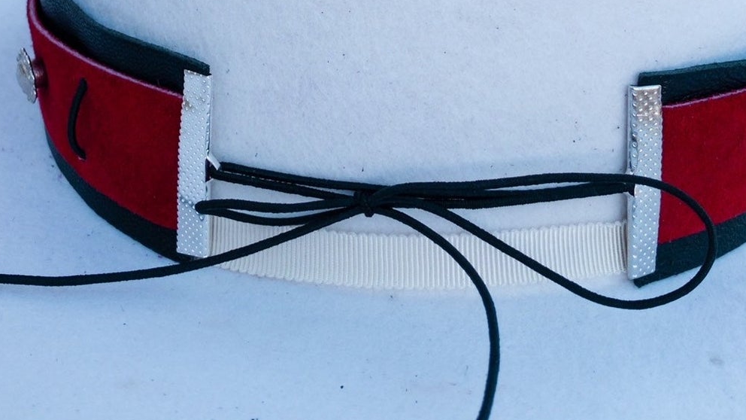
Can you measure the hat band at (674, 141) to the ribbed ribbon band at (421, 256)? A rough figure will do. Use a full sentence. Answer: From the hat band at (674, 141) to the ribbed ribbon band at (421, 256) it is 6 centimeters.
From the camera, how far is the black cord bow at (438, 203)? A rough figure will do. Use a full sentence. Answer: Relative to the camera, the black cord bow at (438, 203) sits at a depth of 34 centimeters.
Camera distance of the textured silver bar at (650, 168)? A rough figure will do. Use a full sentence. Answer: The distance between the camera and the textured silver bar at (650, 168) comes out to 35 centimeters.
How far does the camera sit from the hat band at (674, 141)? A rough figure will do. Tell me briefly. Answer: The depth of the hat band at (674, 141) is 35 centimeters.
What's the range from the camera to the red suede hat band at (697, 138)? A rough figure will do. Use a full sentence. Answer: The z-distance from the camera to the red suede hat band at (697, 138) is 35 centimeters.
